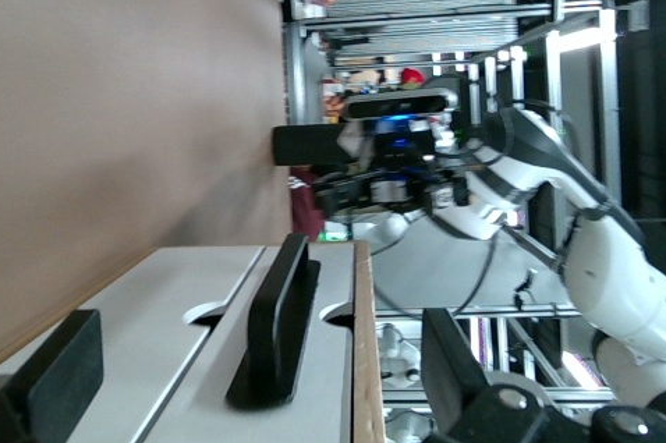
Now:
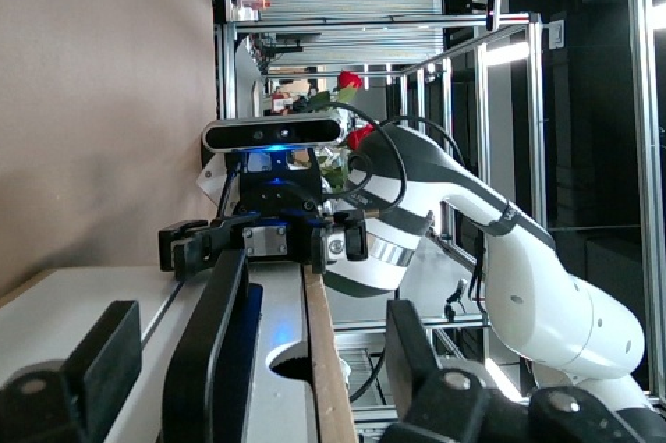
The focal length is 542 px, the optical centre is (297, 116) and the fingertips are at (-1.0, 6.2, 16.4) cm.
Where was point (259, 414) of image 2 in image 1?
[313, 347]
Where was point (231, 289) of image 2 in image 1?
[295, 258]
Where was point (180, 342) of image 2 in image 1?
[257, 293]
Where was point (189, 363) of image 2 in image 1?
[263, 307]
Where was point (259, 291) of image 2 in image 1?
[318, 266]
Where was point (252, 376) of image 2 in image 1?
[309, 324]
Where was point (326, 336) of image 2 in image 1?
[367, 300]
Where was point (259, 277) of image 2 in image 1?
[319, 255]
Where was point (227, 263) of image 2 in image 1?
[292, 244]
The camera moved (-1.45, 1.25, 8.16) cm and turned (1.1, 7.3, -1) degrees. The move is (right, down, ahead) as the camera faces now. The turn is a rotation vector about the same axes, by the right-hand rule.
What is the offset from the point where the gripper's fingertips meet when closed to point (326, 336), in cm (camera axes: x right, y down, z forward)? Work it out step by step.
In image 1: (367, 300)
Lens distortion: small
Corrected for the turn = (367, 300) rotated by (-1.1, -7.3, 1) degrees = (294, 311)
Parallax in x = 294 − 326 = -32 px
Pixels from centre = 294 − 297 = -3 px
Depth = (focal length × move right − pixels from centre × move ahead) / parallax = (542 × (-1.45) − (-3) × 8.16) / (-32) = (-785.9 − (-24.48)) / (-32) = -761.42 / (-32) = 23.8 cm
Right of the camera = (x − centre x) × depth / focal length = (326 − 297) × 23.8 / 542 = 1.3 cm
Down from the camera = (y − centre y) × depth / focal length = (336 − 116) × 23.8 / 542 = 9.7 cm
From the fingertips = (right, down, depth) − fingertips = (1.3, 9.7, 23.8) − (-1.0, 6.2, 16.4) = (2.3, 3.5, 7.4) cm
Between the fingers? no
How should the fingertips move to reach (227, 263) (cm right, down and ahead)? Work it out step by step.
In image 1: (292, 244)
Lens distortion: small
Corrected for the turn = (292, 244) rotated by (-1.1, -7.3, 1) degrees = (220, 256)
Parallax in x = 220 − 227 = -7 px, too small to triangulate
Estimated depth ≈ 24.0 cm
Right of the camera = (x − centre x) × depth / focal length = (227 − 297) × 24.0 / 542 = -3.1 cm
Down from the camera = (y − centre y) × depth / focal length = (263 − 116) × 24.0 / 542 = 6.5 cm
From the fingertips = (right, down, depth) − fingertips = (-3.1, 6.5, 24.0) − (-1.0, 6.2, 16.4) = (-2.1, 0.3, 7.6) cm
Between the fingers? no
